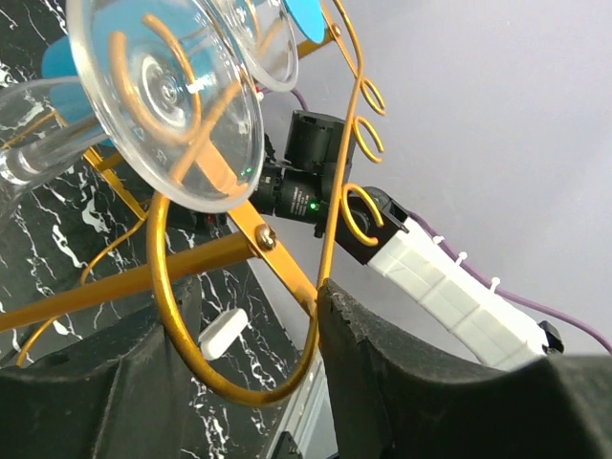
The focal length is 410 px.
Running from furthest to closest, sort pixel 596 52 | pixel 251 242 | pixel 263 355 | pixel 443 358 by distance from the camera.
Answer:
pixel 263 355
pixel 596 52
pixel 251 242
pixel 443 358

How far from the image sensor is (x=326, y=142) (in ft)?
1.413

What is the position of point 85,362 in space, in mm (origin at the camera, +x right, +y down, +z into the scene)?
(-37, 23, 66)

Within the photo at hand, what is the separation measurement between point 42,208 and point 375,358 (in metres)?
0.439

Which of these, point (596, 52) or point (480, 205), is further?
point (480, 205)

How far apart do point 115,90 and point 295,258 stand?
66.7 cm

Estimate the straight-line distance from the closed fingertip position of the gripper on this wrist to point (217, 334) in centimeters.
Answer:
43.6

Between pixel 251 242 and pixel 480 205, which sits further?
pixel 480 205

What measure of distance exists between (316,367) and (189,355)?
2.585 ft

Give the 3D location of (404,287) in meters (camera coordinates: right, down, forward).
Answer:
(0.100, 0.060, 0.441)

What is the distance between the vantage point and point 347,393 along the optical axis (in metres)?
0.094

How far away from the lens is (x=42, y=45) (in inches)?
17.96

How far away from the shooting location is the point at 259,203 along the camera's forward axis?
1.478 feet

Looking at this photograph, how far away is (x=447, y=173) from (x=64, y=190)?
1.638 ft

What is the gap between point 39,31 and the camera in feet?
1.501

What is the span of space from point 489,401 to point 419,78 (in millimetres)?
583

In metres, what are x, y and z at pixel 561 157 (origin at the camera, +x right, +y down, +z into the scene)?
(0.321, -0.091, 0.553)

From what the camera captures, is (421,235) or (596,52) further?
(596,52)

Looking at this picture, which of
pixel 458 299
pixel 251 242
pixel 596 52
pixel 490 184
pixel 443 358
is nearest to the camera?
pixel 443 358

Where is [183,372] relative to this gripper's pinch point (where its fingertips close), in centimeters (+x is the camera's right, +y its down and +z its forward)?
(-1.6, 2.0, -3.7)

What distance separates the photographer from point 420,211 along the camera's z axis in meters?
0.641

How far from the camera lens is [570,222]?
1.913 feet

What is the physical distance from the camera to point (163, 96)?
99mm

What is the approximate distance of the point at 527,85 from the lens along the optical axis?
0.533m

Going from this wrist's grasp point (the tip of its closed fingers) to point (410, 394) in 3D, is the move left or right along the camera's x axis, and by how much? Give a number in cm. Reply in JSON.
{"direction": "right", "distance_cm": 3.1}

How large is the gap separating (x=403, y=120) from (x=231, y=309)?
38.2 cm

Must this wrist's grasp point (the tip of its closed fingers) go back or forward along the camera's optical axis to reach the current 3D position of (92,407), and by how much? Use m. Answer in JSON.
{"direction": "back", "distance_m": 0.097}
